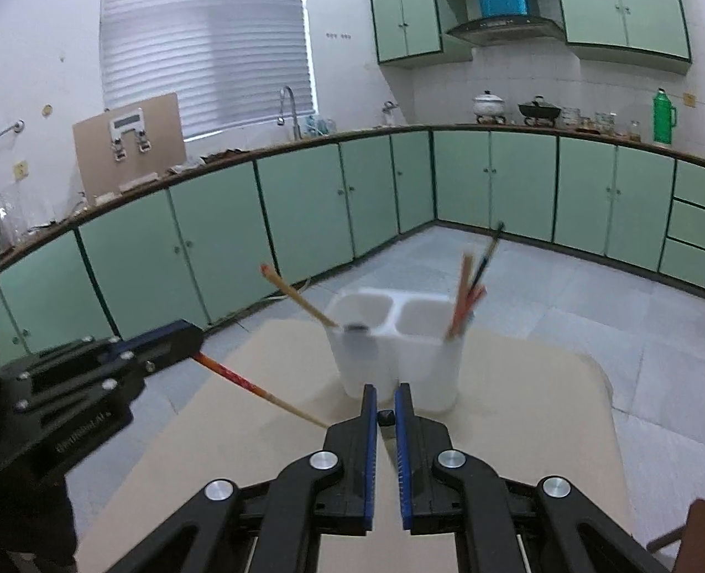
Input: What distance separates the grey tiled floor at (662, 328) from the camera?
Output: Around 1.04 m.
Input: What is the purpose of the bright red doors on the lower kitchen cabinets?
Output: The lower cabinet doors are not red; they are pale green.
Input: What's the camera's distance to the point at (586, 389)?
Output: Around 0.34 m.
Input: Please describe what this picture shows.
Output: Black robotic grippers are positioned at a beige-topped table bearing a white container with sticks in it, in a kitchen with fitted cabinets, a long countertop and a tiled floor.
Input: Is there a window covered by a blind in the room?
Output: Yes, a window with a horizontal-slatted blind is visible above the counter.
